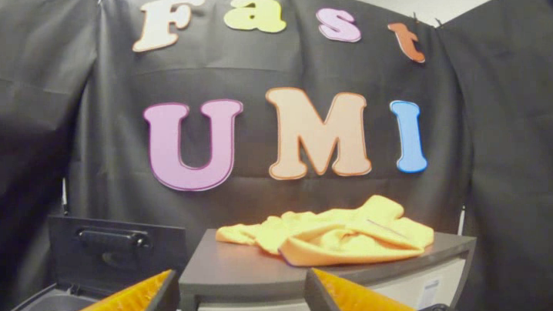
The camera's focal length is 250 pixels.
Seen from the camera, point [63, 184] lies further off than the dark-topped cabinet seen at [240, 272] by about 0.343 m.
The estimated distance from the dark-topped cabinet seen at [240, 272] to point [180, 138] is 0.573 m.
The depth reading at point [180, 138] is 0.693 m.
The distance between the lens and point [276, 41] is 0.778 m.
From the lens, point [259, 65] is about 0.747 m away.
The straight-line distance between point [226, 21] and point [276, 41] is 0.201 m.
